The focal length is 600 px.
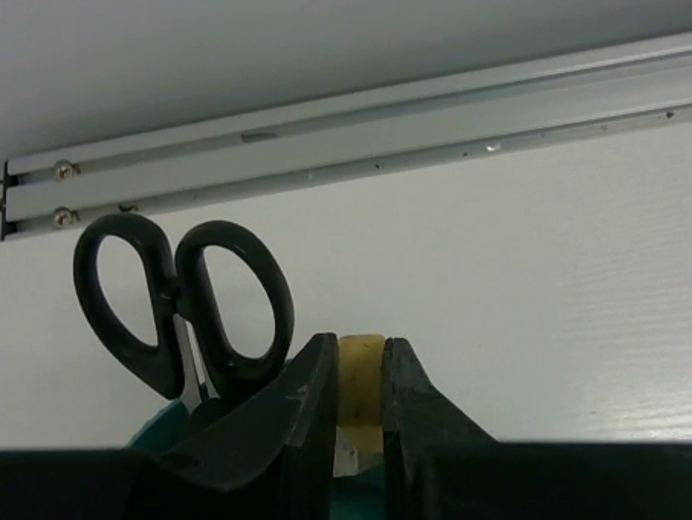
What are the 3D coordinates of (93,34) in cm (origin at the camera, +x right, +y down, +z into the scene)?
(-12.4, -11.1, 30.4)

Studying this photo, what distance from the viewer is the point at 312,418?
0.094m

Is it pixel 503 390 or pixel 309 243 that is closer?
pixel 503 390

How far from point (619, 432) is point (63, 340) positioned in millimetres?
274

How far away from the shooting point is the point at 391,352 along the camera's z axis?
0.127 meters

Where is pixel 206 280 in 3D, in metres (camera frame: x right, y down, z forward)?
(-0.038, 0.006, 0.168)

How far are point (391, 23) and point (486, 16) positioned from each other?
0.050m

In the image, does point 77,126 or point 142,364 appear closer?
point 142,364

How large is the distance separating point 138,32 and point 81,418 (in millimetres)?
194

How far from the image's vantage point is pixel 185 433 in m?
0.184

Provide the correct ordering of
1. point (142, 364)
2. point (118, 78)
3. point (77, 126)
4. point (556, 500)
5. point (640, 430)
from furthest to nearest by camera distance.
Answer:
point (77, 126) > point (118, 78) > point (640, 430) > point (142, 364) > point (556, 500)

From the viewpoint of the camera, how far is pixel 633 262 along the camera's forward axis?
26.3 cm

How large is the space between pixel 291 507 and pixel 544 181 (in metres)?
0.242

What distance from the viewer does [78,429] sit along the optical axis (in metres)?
0.300

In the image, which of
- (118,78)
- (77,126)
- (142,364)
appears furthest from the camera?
(77,126)

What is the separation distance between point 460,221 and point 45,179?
0.251 m

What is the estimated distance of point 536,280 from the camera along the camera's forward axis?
27.0 cm

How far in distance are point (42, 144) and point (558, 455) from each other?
422 mm

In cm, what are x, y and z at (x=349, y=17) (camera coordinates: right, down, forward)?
(0.2, -12.2, 30.7)

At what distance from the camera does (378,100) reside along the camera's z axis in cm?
33.4

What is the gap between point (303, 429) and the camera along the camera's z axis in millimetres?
88

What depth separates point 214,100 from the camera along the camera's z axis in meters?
0.361
